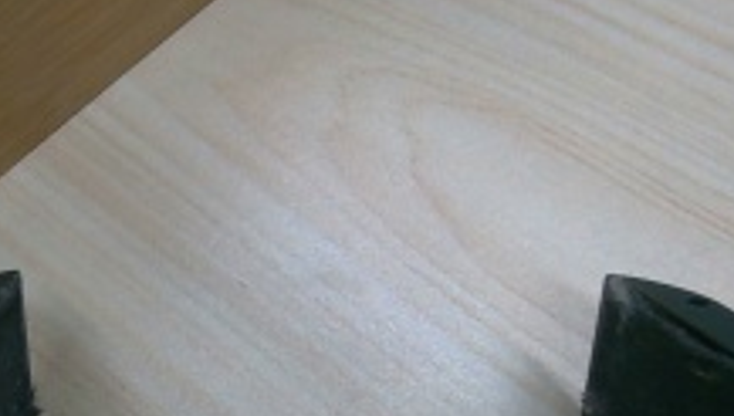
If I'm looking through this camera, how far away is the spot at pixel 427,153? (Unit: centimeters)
13.1 cm

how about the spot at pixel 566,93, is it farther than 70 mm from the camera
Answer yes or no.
yes

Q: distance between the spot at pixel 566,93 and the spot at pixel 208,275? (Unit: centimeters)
7.4 cm

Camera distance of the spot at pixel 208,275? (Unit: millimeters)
112 mm

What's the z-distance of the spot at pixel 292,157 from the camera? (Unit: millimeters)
126 mm

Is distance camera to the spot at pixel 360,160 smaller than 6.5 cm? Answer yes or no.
no

